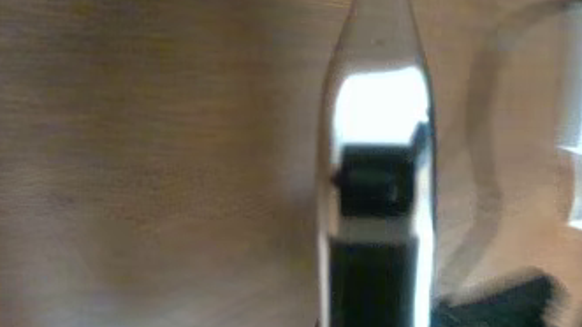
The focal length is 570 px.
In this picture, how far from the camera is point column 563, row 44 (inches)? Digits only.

17.8

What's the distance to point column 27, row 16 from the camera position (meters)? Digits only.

0.145

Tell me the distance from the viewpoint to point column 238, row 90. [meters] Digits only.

0.196

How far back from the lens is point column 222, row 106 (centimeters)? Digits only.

19.2

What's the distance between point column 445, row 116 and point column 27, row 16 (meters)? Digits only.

0.221

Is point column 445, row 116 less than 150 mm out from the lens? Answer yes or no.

no

